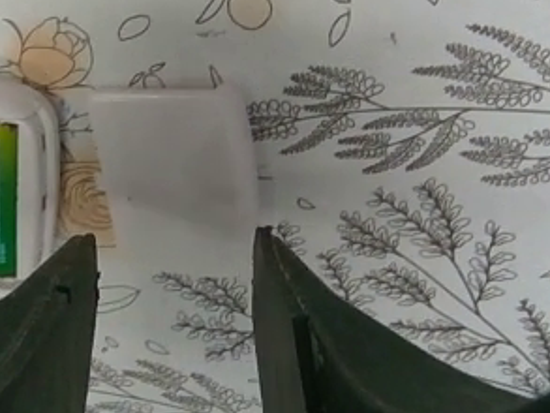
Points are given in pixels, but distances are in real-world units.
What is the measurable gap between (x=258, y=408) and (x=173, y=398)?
2.5 cm

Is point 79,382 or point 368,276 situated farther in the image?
point 368,276

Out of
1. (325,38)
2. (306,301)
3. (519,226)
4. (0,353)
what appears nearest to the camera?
(0,353)

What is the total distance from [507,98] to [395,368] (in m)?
0.088

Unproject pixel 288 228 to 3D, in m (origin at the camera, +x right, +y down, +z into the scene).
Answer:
(0.003, 0.005, 0.180)

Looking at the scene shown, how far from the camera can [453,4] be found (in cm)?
14.7

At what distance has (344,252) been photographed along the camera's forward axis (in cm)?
18.2

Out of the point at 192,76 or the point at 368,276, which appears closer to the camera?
the point at 192,76

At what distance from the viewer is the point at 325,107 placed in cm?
16.1

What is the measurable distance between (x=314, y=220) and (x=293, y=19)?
0.050m

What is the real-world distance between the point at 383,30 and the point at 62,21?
6.9cm

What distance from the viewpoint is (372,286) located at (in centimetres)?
18.6

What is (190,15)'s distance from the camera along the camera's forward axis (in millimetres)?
152

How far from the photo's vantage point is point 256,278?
14.3cm

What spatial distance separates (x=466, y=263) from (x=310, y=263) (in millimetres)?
36

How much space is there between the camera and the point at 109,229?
0.608 ft

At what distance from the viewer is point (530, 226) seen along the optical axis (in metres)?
0.173

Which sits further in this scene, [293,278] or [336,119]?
[336,119]

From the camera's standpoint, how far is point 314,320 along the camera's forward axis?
0.101m

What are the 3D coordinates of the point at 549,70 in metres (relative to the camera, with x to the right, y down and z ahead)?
(0.054, -0.027, 0.153)

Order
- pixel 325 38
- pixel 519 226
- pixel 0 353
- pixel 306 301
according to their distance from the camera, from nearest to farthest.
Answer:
pixel 0 353 < pixel 306 301 < pixel 325 38 < pixel 519 226

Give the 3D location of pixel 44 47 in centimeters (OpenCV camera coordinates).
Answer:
(-5.2, -3.6, 15.9)

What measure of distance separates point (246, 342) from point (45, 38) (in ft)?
0.314
